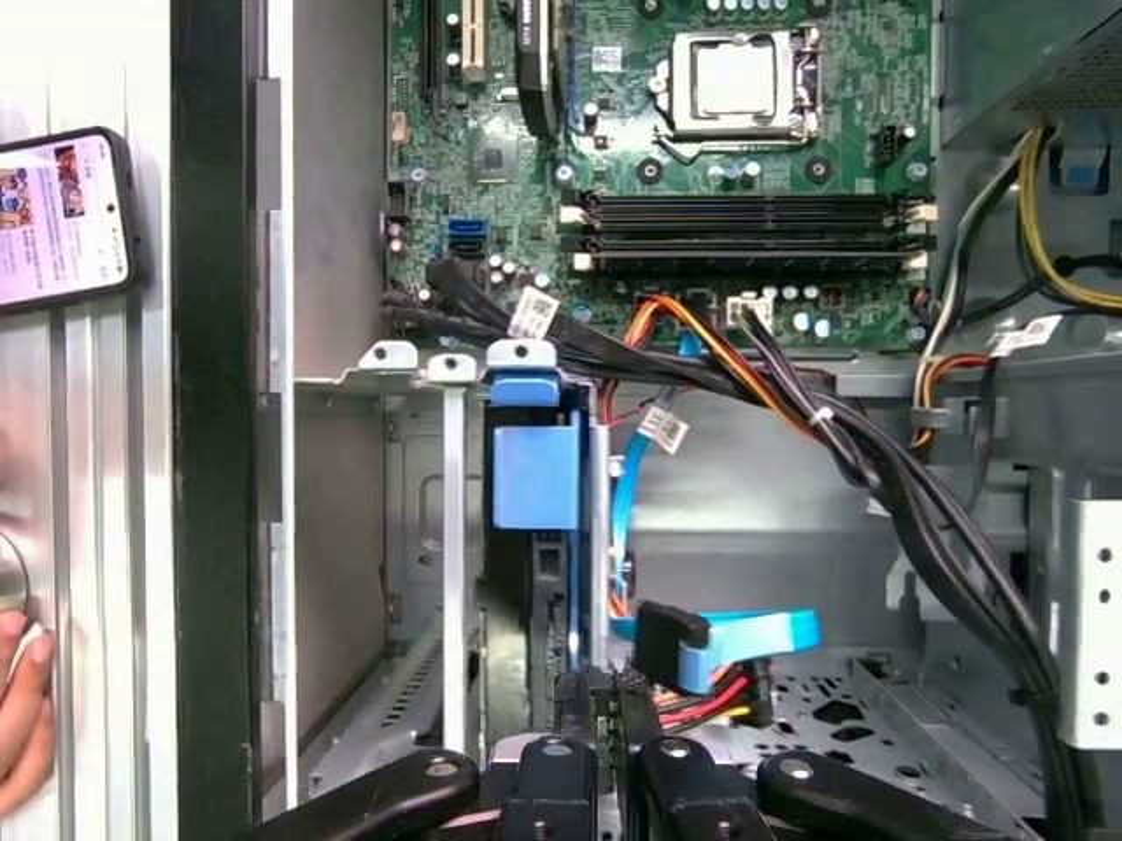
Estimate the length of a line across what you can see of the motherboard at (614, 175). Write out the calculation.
True size: about 24.1 cm
Edge pixels: (391, 175), (930, 175)
Size in the image = 930 - 391 = 539 px
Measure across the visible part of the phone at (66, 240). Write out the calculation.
True size: about 7.9 cm
Edge pixels: (56, 135), (72, 300)
Size in the image = sqrt((72 - 56)^2 + (300 - 135)^2) = 166 px
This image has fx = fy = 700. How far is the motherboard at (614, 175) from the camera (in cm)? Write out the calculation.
Depth = focal length * true size / size in the image = 700 * 24.1 / 539 = 31.3 cm
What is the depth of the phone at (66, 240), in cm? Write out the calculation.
Depth = focal length * true size / size in the image = 700 * 7.9 / 166 = 33.3 cm
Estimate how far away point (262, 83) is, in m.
0.164
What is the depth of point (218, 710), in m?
0.164
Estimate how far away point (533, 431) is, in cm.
17.6
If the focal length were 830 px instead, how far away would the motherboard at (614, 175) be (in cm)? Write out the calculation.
Depth = focal length * true size / size in the image = 830 * 24.1 / 539 = 37.1 cm
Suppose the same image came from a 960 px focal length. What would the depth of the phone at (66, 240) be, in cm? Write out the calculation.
Depth = focal length * true size / size in the image = 960 * 7.9 / 166 = 45.7 cm
